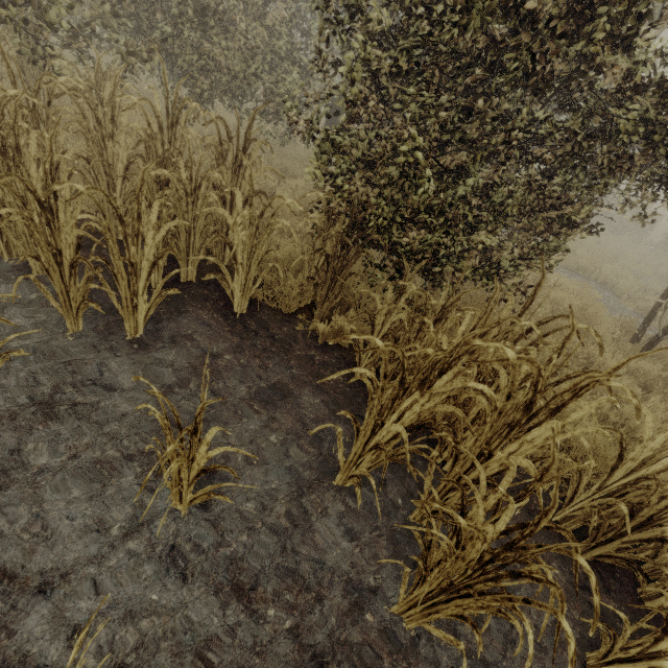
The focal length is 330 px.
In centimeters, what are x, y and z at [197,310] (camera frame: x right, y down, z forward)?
(-157, -27, 385)

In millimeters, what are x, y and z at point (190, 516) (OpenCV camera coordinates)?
(-989, 1255, 2301)

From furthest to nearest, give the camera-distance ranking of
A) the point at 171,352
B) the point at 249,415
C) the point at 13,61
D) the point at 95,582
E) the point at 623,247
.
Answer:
the point at 623,247, the point at 13,61, the point at 171,352, the point at 249,415, the point at 95,582

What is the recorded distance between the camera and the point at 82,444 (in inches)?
95.4

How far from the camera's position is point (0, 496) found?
80.9 inches

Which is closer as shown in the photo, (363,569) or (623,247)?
(363,569)

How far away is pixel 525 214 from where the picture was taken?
3.96m

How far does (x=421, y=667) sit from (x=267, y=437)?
71.9 inches

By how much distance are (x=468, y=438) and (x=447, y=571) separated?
138cm

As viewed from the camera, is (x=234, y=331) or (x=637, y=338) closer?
(x=234, y=331)

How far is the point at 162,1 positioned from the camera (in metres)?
6.08

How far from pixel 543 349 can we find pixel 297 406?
7.43 ft

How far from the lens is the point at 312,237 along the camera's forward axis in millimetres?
4844

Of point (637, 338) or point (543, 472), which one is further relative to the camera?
point (637, 338)

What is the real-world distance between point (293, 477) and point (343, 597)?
0.87m

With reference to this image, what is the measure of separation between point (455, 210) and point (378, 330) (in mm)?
1953

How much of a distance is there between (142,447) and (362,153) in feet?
12.0

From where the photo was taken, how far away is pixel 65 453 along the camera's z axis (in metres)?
2.35

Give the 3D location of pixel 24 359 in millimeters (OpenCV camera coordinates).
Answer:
(-2563, 212, 2766)

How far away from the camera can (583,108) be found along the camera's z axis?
3117 millimetres

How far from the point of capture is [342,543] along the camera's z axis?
247 centimetres

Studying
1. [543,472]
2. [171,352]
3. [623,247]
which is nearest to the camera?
[543,472]

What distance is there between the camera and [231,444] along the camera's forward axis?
2.78 m
